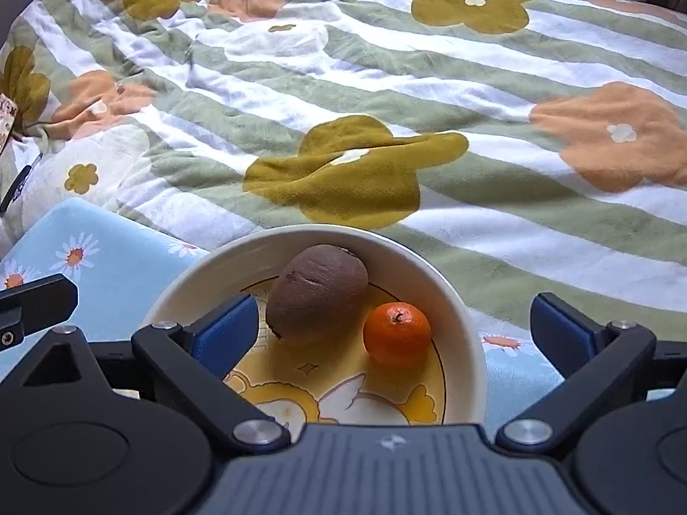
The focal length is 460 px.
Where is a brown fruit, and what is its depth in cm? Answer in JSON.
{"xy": [315, 299], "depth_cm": 24.3}
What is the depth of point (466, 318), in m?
0.232
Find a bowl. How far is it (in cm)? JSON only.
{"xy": [332, 382], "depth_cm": 24.1}
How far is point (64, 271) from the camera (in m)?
0.311
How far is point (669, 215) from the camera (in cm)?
52.3
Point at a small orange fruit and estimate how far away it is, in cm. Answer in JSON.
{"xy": [397, 334], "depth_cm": 23.5}
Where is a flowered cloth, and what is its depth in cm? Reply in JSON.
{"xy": [119, 262], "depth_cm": 31.6}
